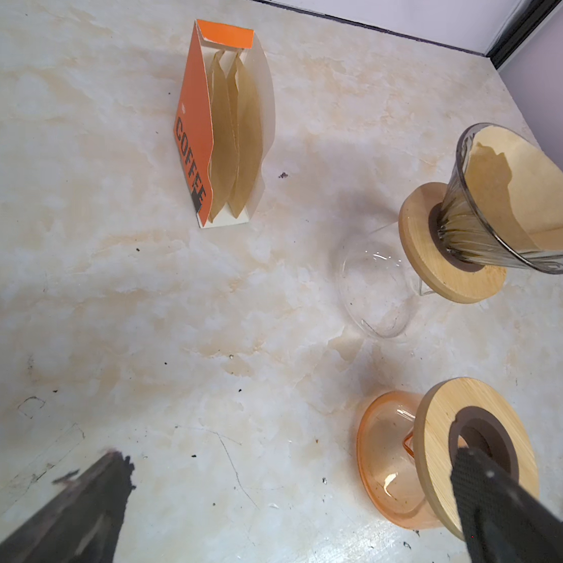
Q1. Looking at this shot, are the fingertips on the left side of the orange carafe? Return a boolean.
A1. true

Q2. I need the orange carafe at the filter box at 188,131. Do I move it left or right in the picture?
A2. left

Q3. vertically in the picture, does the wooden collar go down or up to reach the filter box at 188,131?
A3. up

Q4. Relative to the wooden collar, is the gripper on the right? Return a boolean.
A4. false

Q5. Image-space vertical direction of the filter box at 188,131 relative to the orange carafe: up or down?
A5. up

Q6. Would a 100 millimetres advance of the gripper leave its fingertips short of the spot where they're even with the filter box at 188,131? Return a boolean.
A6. true

